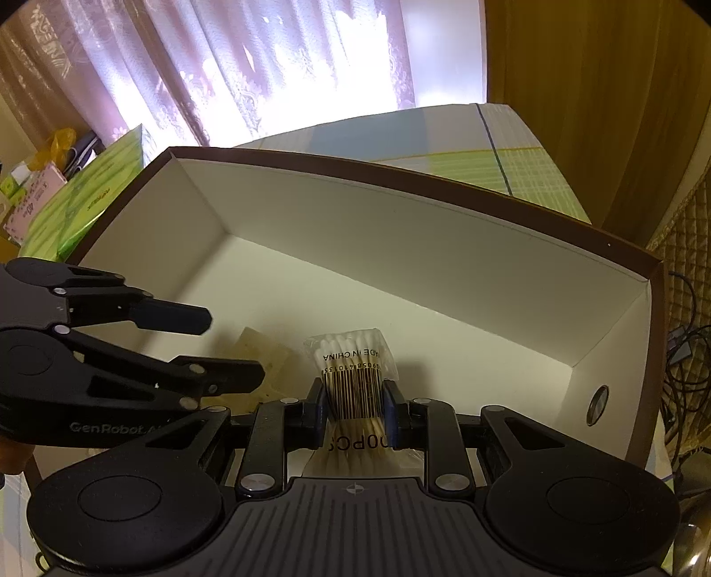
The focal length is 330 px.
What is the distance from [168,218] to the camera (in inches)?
10.08

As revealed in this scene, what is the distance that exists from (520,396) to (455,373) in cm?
4.8

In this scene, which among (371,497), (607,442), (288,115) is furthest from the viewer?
(288,115)

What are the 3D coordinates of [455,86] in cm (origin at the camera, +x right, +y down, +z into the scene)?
(36.3, -79.0, 95.5)

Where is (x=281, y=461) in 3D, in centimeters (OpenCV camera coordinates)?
(-1.6, 3.3, 6.5)

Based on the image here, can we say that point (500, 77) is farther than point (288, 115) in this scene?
No

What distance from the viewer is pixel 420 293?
0.763 ft

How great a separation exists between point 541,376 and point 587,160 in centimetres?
50.4

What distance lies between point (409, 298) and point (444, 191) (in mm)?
110

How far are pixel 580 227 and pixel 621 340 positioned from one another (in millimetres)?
69

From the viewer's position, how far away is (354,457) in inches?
4.42

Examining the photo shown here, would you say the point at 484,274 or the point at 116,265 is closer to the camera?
the point at 484,274

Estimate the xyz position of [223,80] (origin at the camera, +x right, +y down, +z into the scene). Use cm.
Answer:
(-50.4, -88.1, 98.9)

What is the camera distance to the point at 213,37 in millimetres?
834

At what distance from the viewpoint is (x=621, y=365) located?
12.6 centimetres

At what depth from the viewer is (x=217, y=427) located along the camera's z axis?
0.076 meters

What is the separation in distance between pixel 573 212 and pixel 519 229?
0.593 feet

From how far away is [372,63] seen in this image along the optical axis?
3.305 ft

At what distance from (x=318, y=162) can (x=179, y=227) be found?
16.7cm

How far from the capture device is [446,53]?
842mm

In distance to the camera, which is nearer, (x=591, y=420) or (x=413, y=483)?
(x=413, y=483)

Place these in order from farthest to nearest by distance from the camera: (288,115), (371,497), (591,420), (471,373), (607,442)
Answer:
(288,115) → (471,373) → (591,420) → (607,442) → (371,497)

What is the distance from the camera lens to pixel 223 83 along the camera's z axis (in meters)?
1.002
